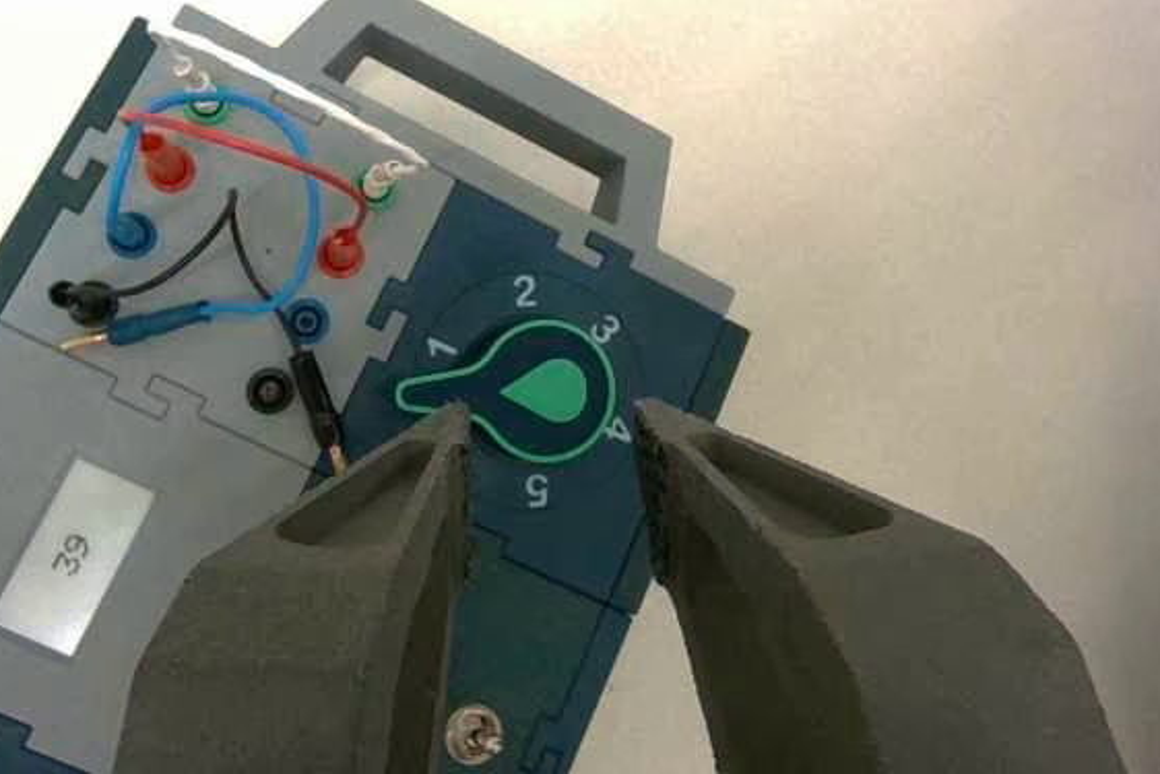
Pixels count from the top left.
- range the display @ (71,554) to the green knob @ (543,387): 0.15 m
- the display size along longest axis: 0.05 m
